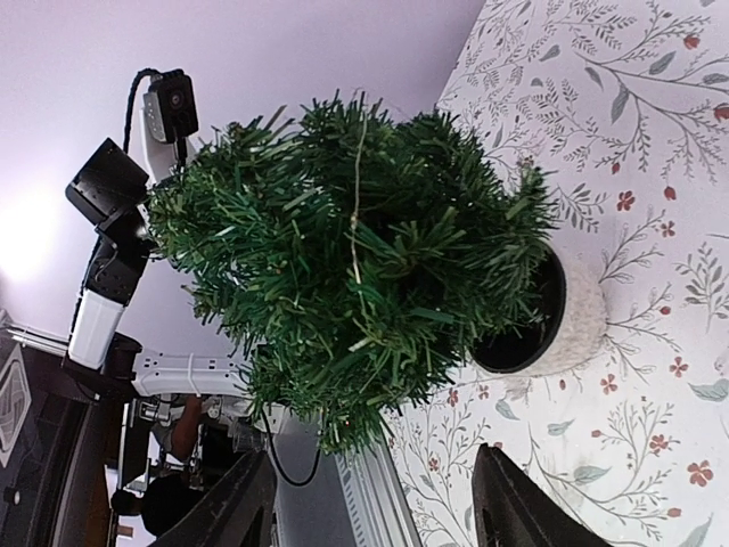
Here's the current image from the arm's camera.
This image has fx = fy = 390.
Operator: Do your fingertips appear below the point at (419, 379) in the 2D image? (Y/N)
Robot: Y.
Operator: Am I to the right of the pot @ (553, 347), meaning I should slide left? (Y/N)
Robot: N.
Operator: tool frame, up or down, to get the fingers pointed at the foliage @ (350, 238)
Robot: Up.
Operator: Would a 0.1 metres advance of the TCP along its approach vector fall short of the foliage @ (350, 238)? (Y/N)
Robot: N.
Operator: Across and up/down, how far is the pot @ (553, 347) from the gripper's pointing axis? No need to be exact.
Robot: 0.11 metres right, then 0.05 metres down.
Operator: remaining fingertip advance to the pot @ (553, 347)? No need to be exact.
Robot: 0.11 metres forward.
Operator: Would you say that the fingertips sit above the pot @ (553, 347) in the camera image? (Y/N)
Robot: N.
